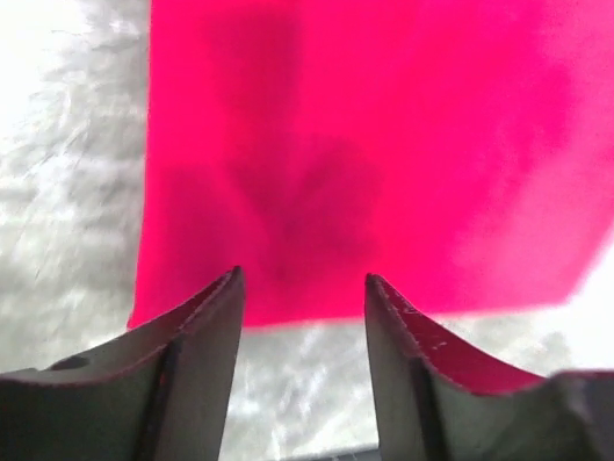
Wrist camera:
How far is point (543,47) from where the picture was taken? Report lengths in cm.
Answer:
16.9 cm
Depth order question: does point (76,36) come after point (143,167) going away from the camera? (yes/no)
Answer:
No
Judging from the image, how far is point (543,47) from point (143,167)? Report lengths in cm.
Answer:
15.3 cm
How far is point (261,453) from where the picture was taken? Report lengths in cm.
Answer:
24.5 cm
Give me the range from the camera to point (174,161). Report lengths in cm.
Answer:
14.8 cm
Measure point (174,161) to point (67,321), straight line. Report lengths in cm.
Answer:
7.1 cm
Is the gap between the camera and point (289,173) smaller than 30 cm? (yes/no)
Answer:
Yes
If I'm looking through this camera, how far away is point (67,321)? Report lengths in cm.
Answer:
16.4 cm
